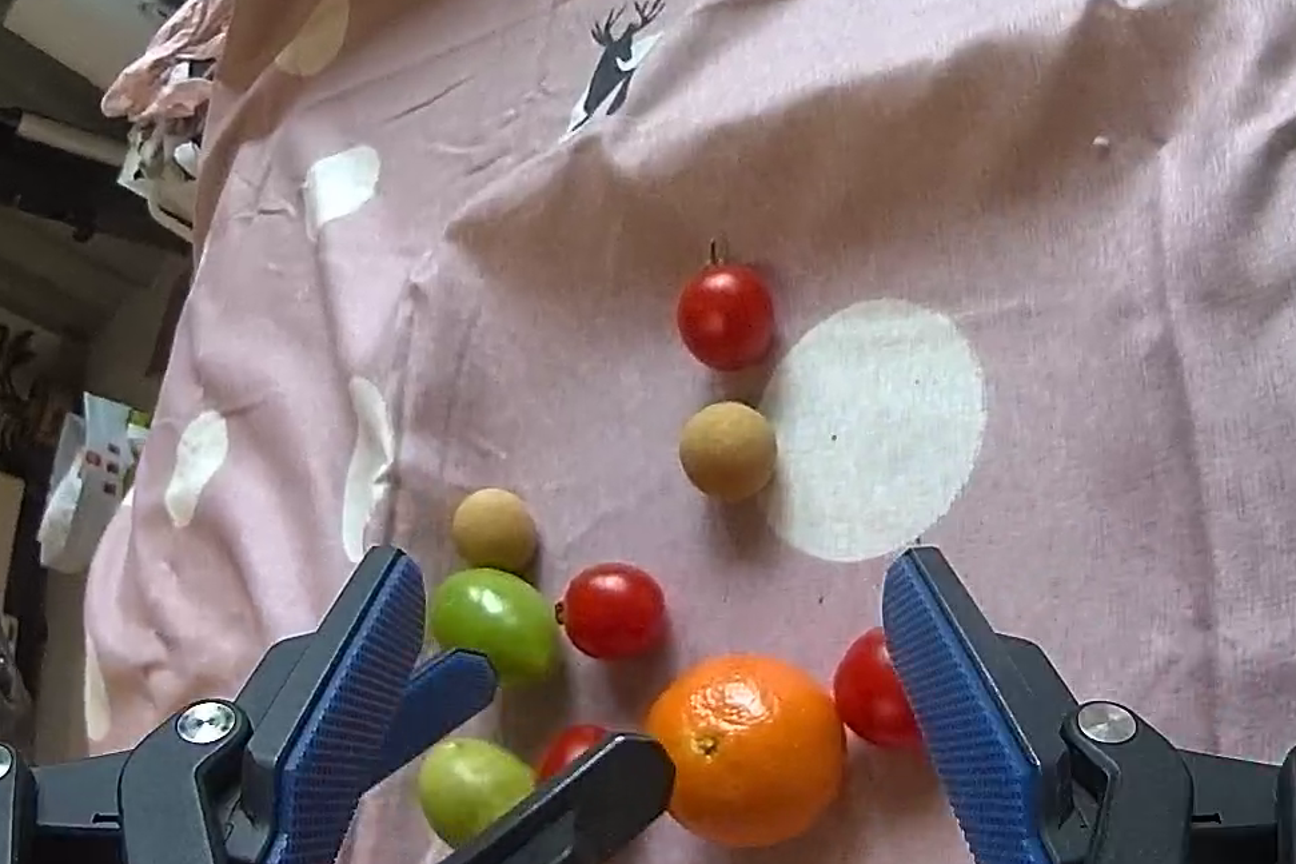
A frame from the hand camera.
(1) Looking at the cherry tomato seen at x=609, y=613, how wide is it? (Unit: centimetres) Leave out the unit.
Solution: 3.0
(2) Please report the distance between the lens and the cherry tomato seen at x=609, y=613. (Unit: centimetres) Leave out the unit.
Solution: 20.9
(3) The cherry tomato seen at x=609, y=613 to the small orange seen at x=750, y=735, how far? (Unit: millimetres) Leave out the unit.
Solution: 63
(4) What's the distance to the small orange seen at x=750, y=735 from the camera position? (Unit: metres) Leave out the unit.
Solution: 0.156
